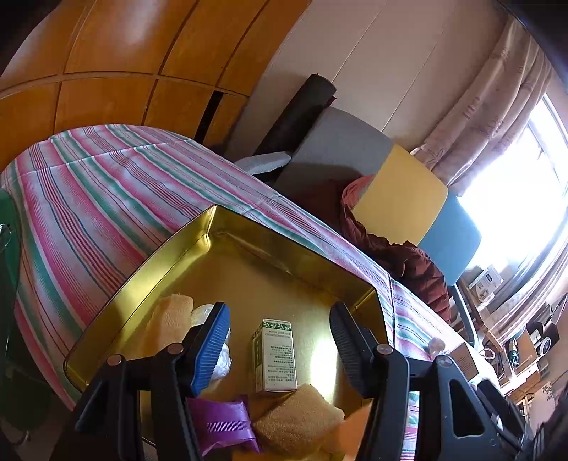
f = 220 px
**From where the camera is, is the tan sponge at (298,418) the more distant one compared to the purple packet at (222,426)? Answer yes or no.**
yes

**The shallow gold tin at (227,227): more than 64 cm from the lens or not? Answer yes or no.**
no

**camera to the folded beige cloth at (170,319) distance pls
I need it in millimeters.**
122 mm

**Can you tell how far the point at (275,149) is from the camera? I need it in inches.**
40.4 in

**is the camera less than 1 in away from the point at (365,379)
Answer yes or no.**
no

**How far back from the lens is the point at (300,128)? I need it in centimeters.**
97.9 cm

